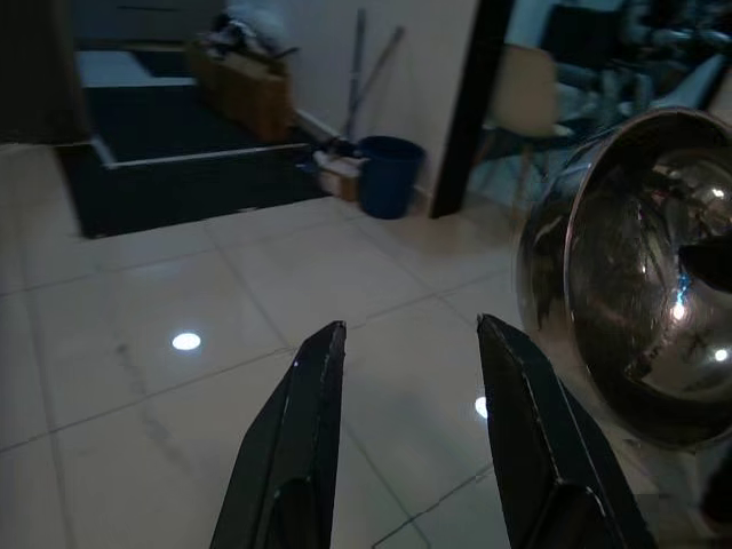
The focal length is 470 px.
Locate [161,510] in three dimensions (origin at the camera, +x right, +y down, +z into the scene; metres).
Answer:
(-0.384, 0.435, 0.852)

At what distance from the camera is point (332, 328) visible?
12.3 centimetres

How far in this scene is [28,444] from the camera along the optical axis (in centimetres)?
92.1

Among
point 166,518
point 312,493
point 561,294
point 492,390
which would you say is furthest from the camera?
point 166,518

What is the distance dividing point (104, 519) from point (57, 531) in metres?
0.07

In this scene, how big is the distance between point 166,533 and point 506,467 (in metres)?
0.94

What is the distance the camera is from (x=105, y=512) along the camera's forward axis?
0.84 m

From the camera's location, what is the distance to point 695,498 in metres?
0.97

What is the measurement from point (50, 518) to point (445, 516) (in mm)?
716

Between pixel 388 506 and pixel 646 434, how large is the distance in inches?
32.53

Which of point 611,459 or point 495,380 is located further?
point 495,380

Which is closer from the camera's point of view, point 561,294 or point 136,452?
point 561,294

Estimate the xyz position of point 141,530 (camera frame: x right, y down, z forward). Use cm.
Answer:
(-40.9, 45.7, 82.8)

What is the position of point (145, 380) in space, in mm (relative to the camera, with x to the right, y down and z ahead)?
(-512, 244, 1059)

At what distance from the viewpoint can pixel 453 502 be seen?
922mm

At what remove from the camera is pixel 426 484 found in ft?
3.10

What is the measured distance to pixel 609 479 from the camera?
0.221 feet

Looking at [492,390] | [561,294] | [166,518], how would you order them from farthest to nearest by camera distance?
1. [166,518]
2. [561,294]
3. [492,390]

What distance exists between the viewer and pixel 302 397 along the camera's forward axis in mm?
82

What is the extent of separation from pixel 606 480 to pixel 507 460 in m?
0.02

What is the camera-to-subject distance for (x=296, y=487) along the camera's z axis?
0.221 ft

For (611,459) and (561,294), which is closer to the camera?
(611,459)

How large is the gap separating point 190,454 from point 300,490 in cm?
99.1
